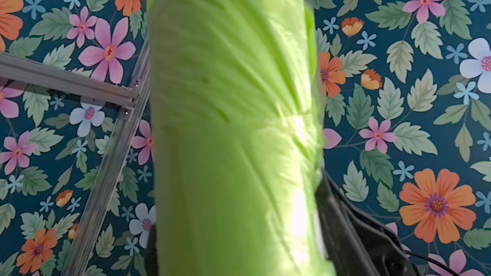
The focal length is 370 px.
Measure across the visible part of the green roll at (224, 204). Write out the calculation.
True size: about 3.2 cm
Edges: (159, 209), (314, 198)
Apparent size = sqrt((314 - 159)^2 + (209 - 198)^2) = 155 px
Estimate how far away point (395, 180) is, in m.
0.679
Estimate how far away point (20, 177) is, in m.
0.632
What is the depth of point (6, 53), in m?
0.510
